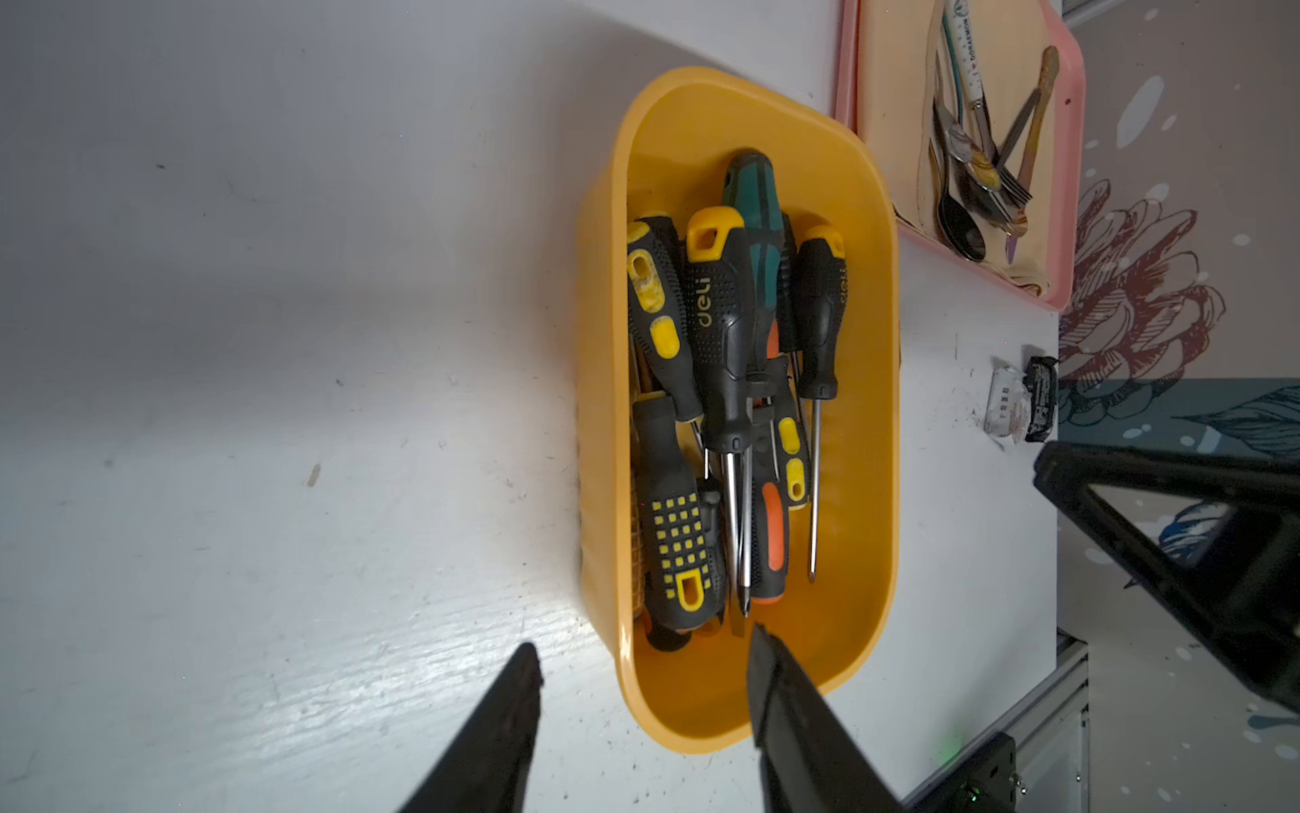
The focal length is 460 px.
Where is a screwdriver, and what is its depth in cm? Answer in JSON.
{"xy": [720, 280], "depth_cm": 17.9}
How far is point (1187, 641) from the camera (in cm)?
48.9
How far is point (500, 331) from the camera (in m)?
0.194
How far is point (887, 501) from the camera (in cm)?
23.1
